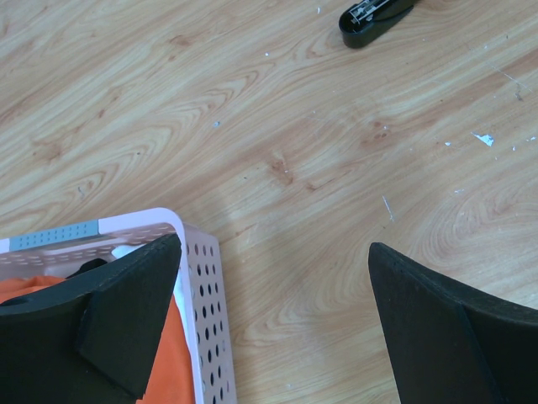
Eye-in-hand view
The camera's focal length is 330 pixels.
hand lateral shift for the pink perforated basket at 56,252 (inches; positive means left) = 6.9
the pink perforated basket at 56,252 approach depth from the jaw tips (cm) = 5.4
